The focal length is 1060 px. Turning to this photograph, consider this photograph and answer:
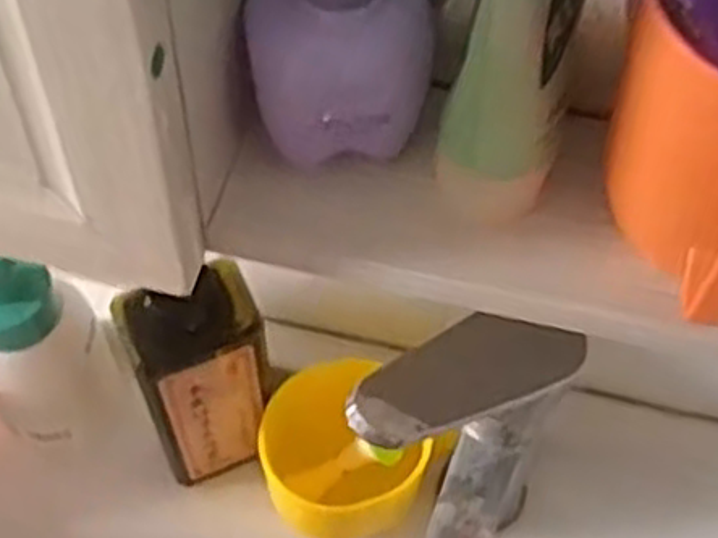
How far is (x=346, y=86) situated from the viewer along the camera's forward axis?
13.62 inches

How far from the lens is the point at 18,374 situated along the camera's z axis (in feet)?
1.747

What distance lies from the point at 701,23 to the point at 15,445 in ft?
1.490

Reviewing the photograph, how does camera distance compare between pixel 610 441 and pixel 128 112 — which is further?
pixel 610 441

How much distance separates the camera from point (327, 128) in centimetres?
36.1

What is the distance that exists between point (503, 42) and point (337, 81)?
0.065 meters

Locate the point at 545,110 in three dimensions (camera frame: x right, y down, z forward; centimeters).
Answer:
(6.0, -5.1, 33.9)

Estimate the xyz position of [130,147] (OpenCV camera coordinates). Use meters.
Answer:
(-0.067, -0.036, 0.311)

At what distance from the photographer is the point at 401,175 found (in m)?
0.390

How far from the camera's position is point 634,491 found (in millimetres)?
618

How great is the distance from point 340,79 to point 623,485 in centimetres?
36.9

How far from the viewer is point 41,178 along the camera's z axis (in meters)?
0.342

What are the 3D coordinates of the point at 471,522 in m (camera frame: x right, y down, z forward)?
(0.048, 0.107, 0.447)

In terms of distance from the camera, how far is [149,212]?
1.105 ft

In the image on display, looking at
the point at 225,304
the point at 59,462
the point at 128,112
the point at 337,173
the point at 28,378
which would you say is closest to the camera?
the point at 128,112

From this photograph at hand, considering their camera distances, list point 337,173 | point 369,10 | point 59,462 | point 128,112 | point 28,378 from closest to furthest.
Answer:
point 128,112 → point 369,10 → point 337,173 → point 28,378 → point 59,462

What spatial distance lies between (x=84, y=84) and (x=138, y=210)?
0.054 meters

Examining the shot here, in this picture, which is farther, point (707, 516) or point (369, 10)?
point (707, 516)

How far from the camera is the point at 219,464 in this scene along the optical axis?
57.6 cm

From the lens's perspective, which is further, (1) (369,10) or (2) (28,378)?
(2) (28,378)

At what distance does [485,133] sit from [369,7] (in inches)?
2.15

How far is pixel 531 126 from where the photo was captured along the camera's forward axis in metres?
0.343
